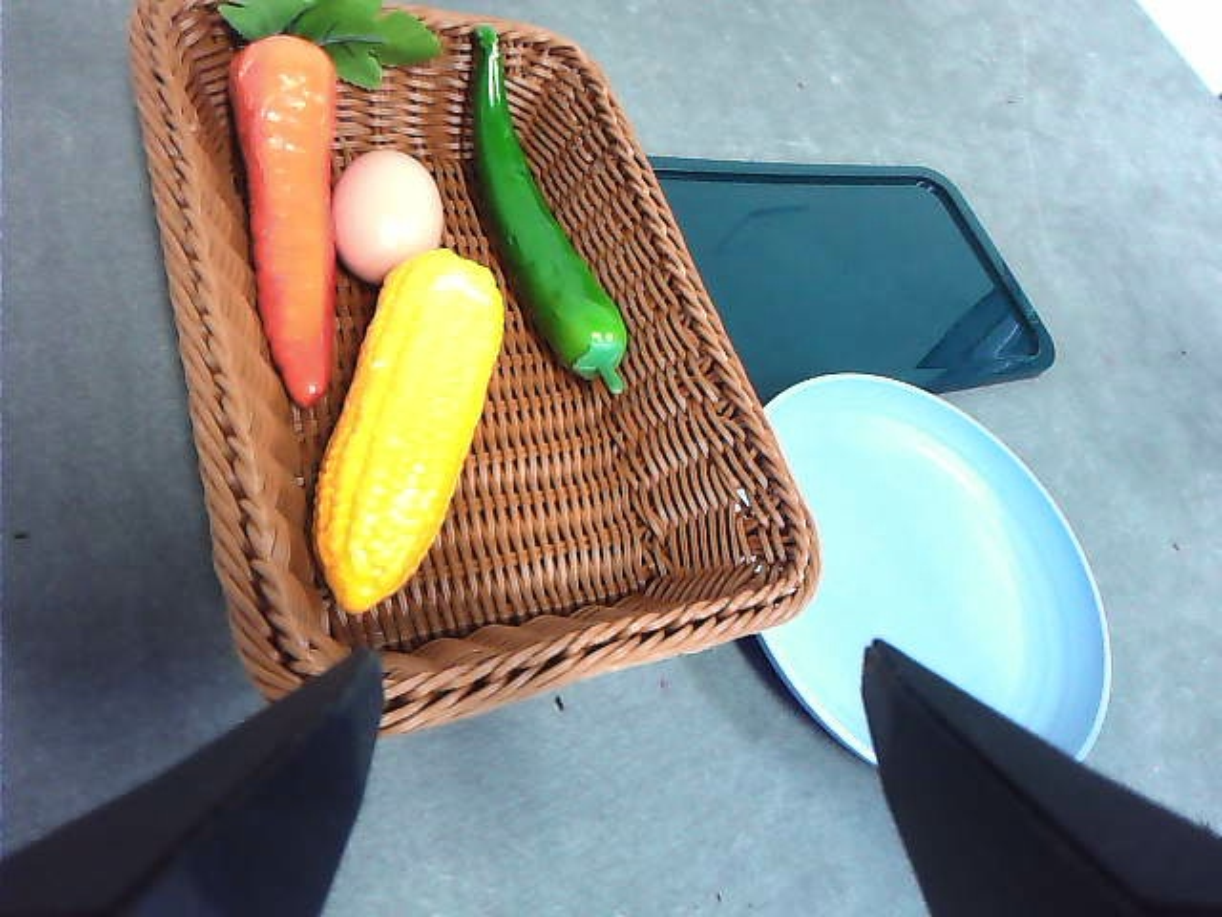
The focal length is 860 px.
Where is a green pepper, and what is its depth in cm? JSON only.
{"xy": [575, 314], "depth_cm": 35.4}
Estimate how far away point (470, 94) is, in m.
0.397
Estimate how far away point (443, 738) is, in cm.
29.8
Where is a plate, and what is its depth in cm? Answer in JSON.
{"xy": [951, 554], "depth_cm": 43.1}
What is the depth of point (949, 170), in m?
0.622
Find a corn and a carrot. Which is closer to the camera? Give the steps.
Corn: at (401, 440), depth ≈ 28.1 cm
Carrot: at (308, 42), depth ≈ 33.2 cm
Depths: 28.1 < 33.2
Closer to the camera: corn
